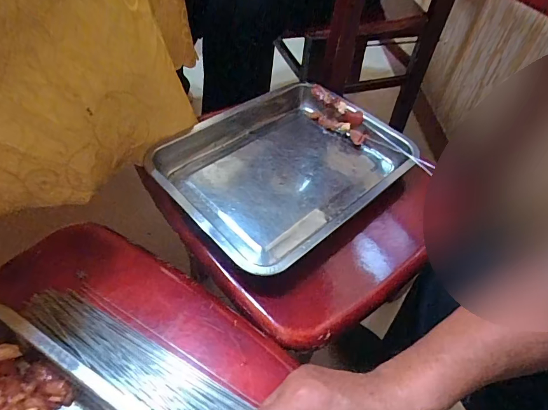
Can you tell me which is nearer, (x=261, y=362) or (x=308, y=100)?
(x=261, y=362)

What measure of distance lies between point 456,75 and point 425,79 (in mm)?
92

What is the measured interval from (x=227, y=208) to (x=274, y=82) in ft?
3.76

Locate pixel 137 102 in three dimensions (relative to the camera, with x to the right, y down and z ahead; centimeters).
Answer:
(-16.9, -12.7, 48.3)

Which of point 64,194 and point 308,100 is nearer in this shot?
point 64,194

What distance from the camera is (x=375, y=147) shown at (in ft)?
2.09

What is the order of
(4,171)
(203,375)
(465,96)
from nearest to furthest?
(203,375)
(4,171)
(465,96)

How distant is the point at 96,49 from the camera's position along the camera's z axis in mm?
409

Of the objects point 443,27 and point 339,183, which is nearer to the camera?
point 339,183

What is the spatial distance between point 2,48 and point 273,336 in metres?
0.38

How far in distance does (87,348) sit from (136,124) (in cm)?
28.2

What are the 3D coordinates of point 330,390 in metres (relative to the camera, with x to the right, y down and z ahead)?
(0.040, 0.132, 0.270)

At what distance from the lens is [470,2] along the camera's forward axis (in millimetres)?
1129

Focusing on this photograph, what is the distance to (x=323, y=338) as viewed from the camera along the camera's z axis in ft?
1.41

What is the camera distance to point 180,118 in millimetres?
556

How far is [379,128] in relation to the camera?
2.031 feet

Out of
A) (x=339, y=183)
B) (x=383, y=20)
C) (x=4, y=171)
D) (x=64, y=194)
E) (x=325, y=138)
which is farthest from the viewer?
(x=383, y=20)

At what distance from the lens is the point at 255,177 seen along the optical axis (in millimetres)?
573

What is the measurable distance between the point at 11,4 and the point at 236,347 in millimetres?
372

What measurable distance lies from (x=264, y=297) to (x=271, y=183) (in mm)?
180

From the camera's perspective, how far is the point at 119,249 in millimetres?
477

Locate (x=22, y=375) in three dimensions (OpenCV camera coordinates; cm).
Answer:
(-24.3, 16.6, 36.8)

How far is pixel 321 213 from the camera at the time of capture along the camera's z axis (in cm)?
54.2
